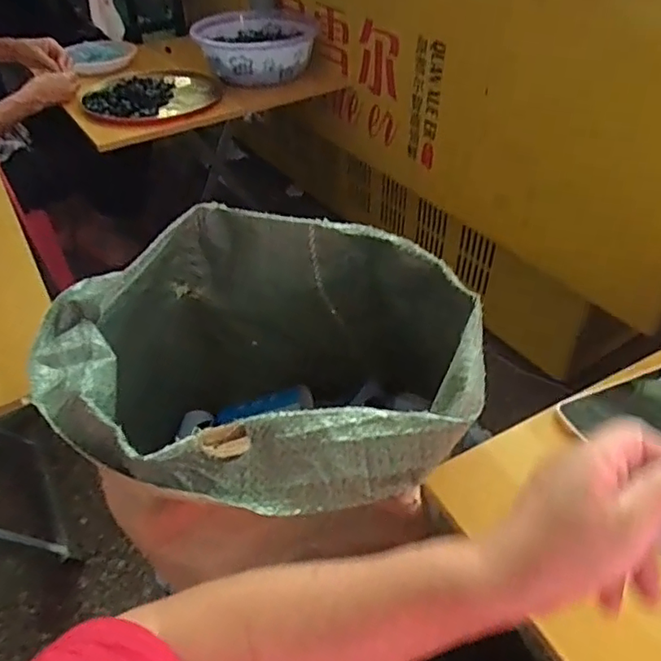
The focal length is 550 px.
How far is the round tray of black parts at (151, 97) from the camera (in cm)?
124.4
